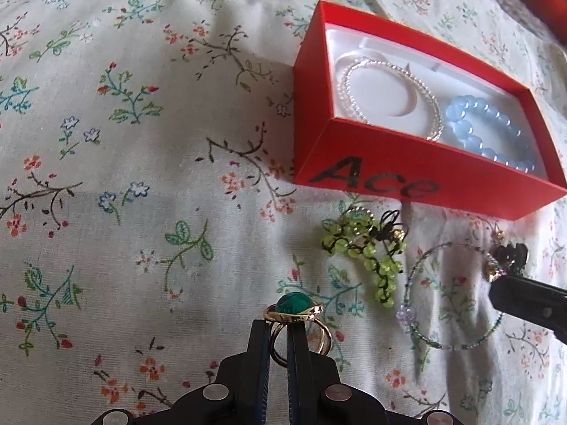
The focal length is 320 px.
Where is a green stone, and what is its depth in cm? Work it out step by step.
Position in the image: (295, 302)
Edges: (277, 312), (307, 295)
Span in the image = √((307 − 277)² + (312 − 295)²) = 34 px
Actual span ≈ 1.4 cm
Depth = focal length × actual span / span in the image = 320 × 1.4 / 34 = 13.2 cm
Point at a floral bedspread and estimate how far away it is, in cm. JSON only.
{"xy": [120, 211], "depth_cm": 13.1}
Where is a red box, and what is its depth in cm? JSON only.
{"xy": [343, 154], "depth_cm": 14.0}
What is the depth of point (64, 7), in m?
0.155
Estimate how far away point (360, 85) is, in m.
0.159
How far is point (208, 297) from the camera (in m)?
0.136
